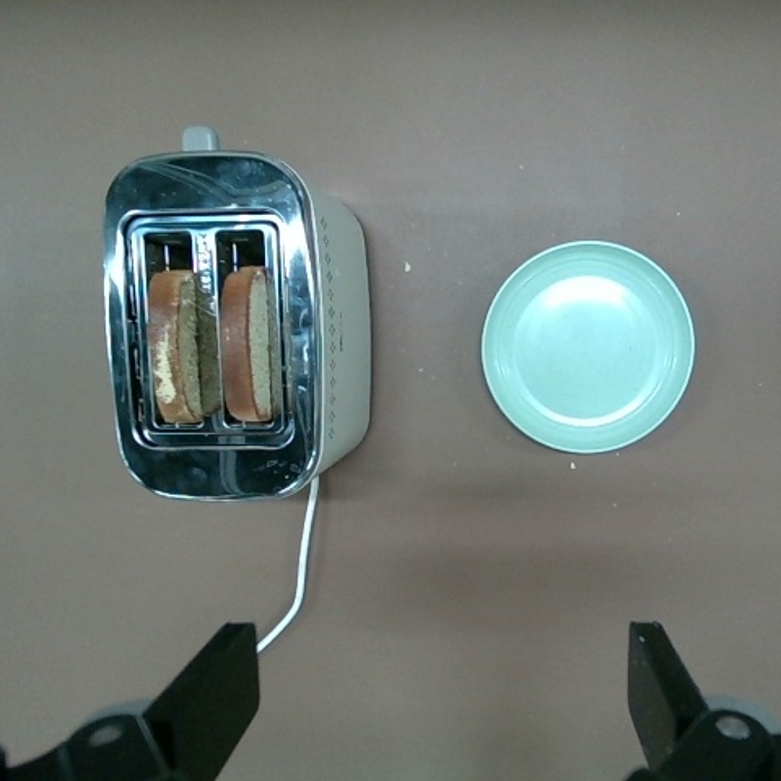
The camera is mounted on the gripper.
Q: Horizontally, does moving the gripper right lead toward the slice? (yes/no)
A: no
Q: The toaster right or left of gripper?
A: left
